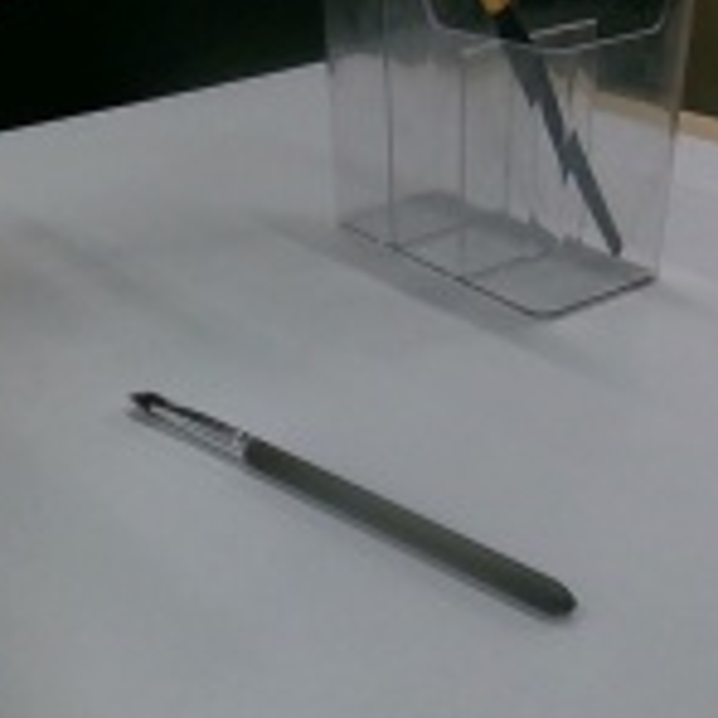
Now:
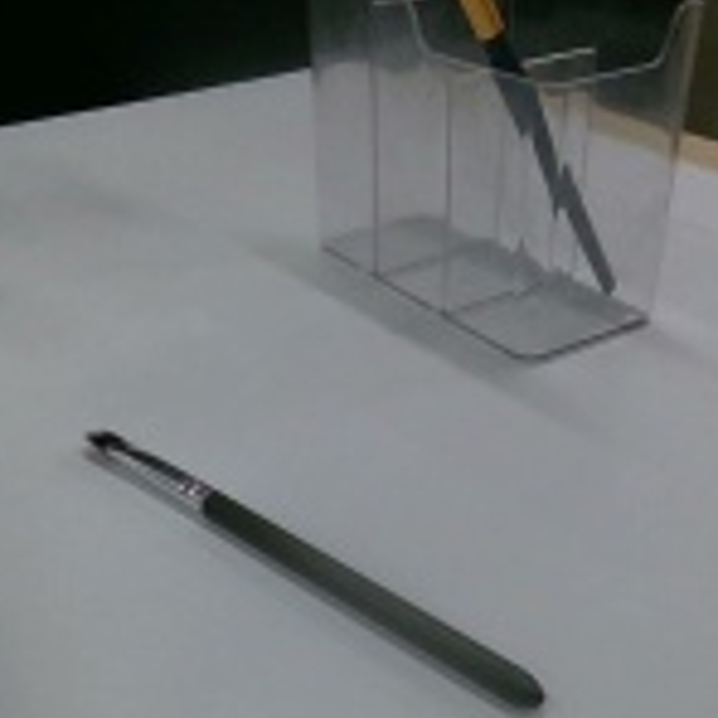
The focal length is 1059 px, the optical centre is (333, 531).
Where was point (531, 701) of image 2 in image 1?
[564, 612]
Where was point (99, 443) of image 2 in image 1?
[142, 403]
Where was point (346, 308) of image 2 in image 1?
[367, 279]
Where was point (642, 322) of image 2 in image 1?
[651, 279]
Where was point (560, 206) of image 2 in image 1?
[569, 171]
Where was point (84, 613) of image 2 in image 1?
[141, 555]
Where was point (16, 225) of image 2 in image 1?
[44, 217]
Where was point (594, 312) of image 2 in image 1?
[605, 272]
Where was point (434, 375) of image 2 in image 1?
[454, 336]
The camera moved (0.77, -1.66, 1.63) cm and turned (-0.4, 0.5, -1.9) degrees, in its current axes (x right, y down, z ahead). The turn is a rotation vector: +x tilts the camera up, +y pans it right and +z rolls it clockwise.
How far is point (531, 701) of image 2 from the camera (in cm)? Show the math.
Match in image 1: (564, 612)
Lens distortion: small
Without the rotation = (564, 612) rotated by (0.4, -0.5, 1.9) degrees = (552, 612)
Shift in y = 612 - 701 = -89 px
Pixels from centre = 612 - 531 = 81 px
Depth = (focal length × move down - pixels from centre × move ahead) / shift = (1059 × (-1.66) - 81 × 1.63) / (-89) = (-1757.94 - 132.03) / (-89) = -1889.97 / (-89) = 21.2 cm
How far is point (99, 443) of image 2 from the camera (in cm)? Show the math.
Match in image 1: (142, 403)
Lens distortion: small
Without the rotation = (142, 403) rotated by (0.4, -0.5, 1.9) degrees = (137, 389)
Shift in y = 389 - 443 = -54 px
Pixels from centre = 389 - 531 = -142 px
Depth = (focal length × move down - pixels from centre × move ahead) / shift = (1059 × (-1.66) - (-142) × 1.63) / (-54) = (-1757.94 - (-231.46)) / (-54) = -1526.48 / (-54) = 28.3 cm
